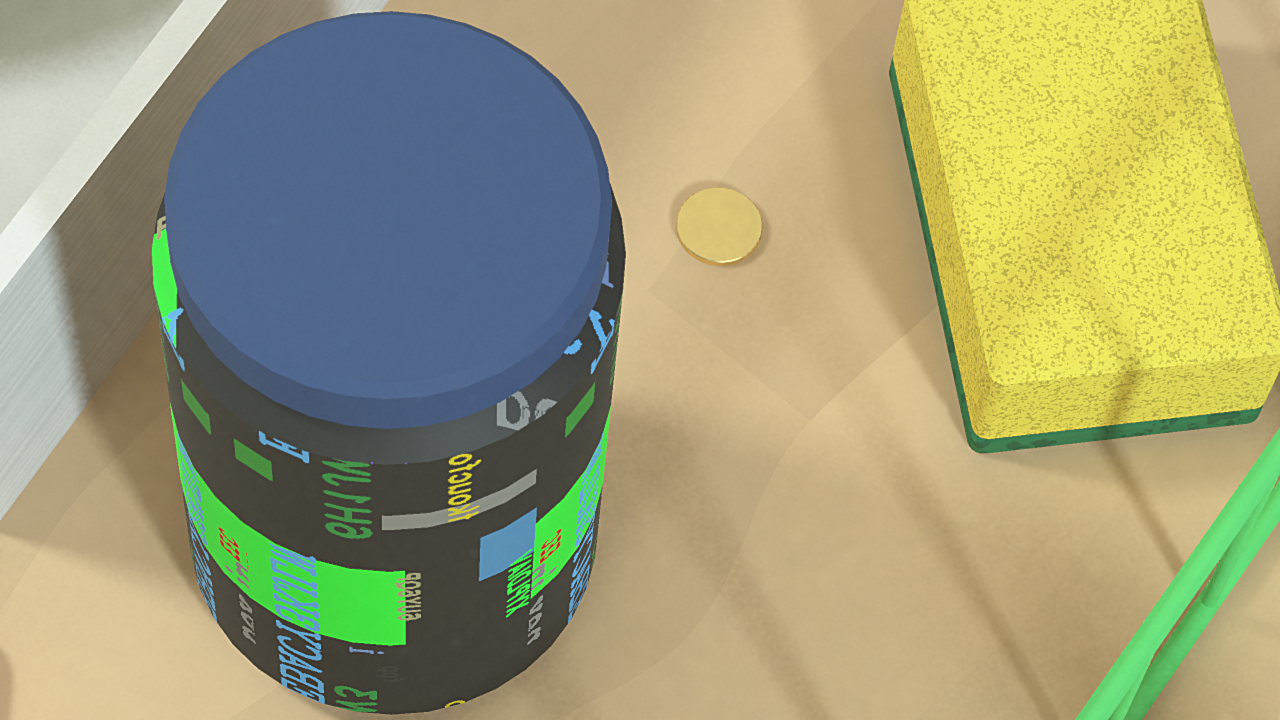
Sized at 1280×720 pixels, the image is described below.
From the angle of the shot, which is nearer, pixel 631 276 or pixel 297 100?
pixel 297 100

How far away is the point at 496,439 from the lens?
60.5 centimetres

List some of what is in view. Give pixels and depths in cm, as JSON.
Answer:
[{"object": "jar", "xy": [390, 356], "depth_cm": 58.9}, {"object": "sponge", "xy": [1085, 218], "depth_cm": 73.0}]

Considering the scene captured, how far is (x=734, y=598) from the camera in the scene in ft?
2.377

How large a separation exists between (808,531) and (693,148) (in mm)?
93

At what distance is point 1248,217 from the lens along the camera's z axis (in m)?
0.732

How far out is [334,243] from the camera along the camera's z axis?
598mm

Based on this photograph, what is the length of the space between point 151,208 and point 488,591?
0.114 metres

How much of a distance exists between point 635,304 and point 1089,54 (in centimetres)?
10.8

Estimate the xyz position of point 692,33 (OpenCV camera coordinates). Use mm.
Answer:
(11, -71, 786)

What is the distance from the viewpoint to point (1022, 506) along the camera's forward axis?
0.737 m

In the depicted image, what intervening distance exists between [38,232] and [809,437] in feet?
0.554

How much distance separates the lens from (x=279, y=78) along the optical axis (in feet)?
2.010

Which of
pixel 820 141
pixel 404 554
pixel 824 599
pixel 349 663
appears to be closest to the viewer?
pixel 404 554

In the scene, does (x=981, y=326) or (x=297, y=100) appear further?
(x=981, y=326)

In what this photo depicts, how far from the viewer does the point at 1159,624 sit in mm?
637

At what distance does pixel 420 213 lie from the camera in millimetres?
602

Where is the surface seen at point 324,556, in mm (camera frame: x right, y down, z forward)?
(-56, 35, 639)
